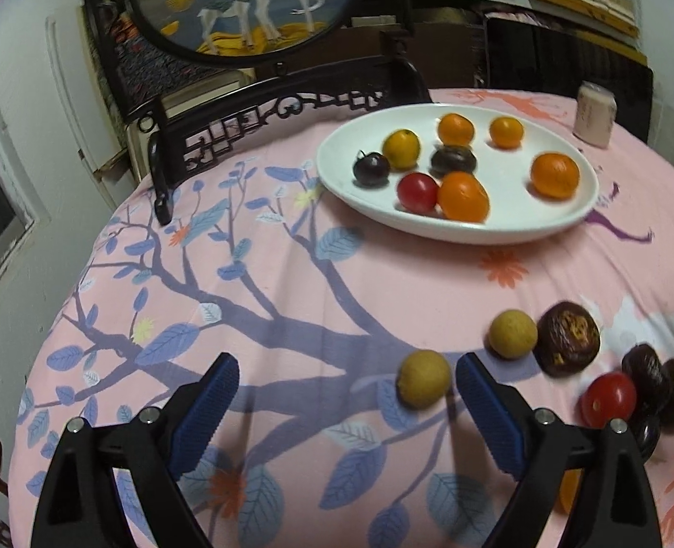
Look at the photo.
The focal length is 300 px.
what depth is the spot at (307, 29) at
Measure in mm. A rough figure will do. Leave out the unit. -> 271
Checking: how far is the spot at (205, 393) from my camera right now, in mm? A rough figure will do. Leave out the unit. -> 86
Camera distance of the spot at (305, 257), in mm? A rough figure will do. Leave out the unit. -> 199
